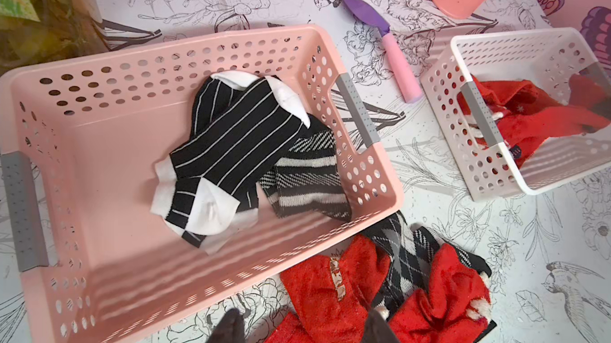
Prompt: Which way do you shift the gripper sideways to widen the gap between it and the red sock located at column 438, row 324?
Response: left

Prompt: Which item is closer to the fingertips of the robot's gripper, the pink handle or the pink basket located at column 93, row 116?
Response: pink basket

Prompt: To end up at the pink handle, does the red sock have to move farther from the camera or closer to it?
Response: farther

